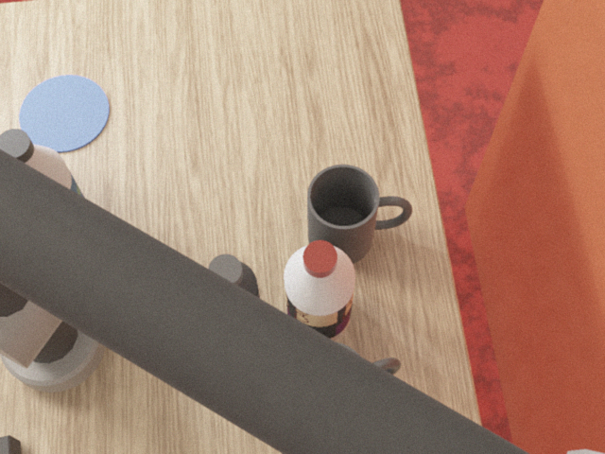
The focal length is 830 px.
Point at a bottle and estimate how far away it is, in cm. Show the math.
Location: (320, 288)
Edges: (286, 266), (352, 303)
Apparent size = sqrt((352 - 286)^2 + (303 - 266)^2) = 76 px
True size: about 7.2 cm
Depth = focal length * true size / apparent size = 830 * 7.2 / 76 = 78.6 cm
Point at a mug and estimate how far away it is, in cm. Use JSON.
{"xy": [349, 206], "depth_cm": 89.5}
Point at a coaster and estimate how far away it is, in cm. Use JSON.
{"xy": [64, 113], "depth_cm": 95.3}
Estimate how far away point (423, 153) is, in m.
0.93
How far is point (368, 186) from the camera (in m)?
0.83
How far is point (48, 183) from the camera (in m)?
0.41
